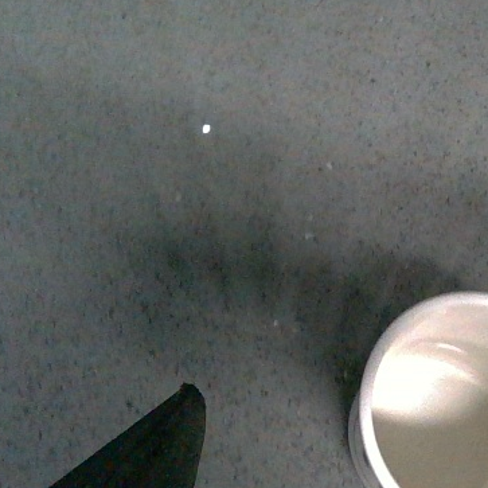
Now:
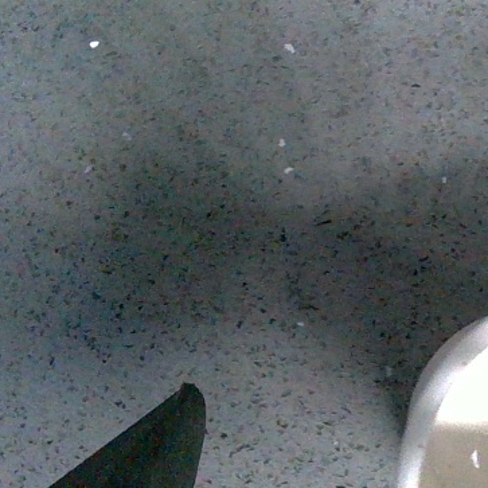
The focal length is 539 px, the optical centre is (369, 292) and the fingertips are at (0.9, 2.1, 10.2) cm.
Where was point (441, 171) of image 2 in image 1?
[405, 259]
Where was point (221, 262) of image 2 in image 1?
[252, 279]
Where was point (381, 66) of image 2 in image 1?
[382, 191]
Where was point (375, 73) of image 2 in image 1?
[378, 194]
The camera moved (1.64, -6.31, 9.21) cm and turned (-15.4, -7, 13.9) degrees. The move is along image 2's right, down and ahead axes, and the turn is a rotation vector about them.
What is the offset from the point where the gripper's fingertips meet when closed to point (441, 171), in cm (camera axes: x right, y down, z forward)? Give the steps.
In image 1: (405, 259)
Lens distortion: small
Corrected for the turn = (405, 259) rotated by (15.4, 7, -13.9) degrees = (448, 90)
Parallax in y = 90 − 171 = -81 px
Pixels from centre = 90 − 292 = -202 px
Depth = (focal length × move down − pixels from centre × move ahead) / parallax = (539 × (-6.31) − (-202) × 9.21) / (-81) = (-3401.09 − (-1860.42)) / (-81) = -1540.67 / (-81) = 19.0 cm
Right of the camera = (x − centre x) × depth / focal length = (441 − 369) × 19.0 / 539 = 2.5 cm
Down from the camera = (y − centre y) × depth / focal length = (171 − 292) × 19.0 / 539 = -4.3 cm
From the fingertips = (right, down, depth) − fingertips = (2.5, -4.3, 19.0) − (0.9, 2.1, 10.2) = (1.6, -6.4, 8.8) cm
Between the fingers? no
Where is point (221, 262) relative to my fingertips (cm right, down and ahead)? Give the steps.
In image 1: (252, 279)
Lens distortion: small
Corrected for the turn = (252, 279) rotated by (15.4, 7, -13.9) degrees = (299, 154)
Parallax in y = 154 − 262 = -108 px
Pixels from centre = 154 − 292 = -138 px
Depth = (focal length × move down − pixels from centre × move ahead) / parallax = (539 × (-6.31) − (-138) × 9.21) / (-108) = (-3401.09 − (-1270.98)) / (-108) = -2130.11 / (-108) = 19.7 cm
Right of the camera = (x − centre x) × depth / focal length = (221 − 369) × 19.7 / 539 = -5.4 cm
Down from the camera = (y − centre y) × depth / focal length = (262 − 292) × 19.7 / 539 = -1.1 cm
From the fingertips = (right, down, depth) − fingertips = (-5.4, -1.1, 19.7) − (0.9, 2.1, 10.2) = (-6.3, -3.2, 9.5) cm
Between the fingers? no
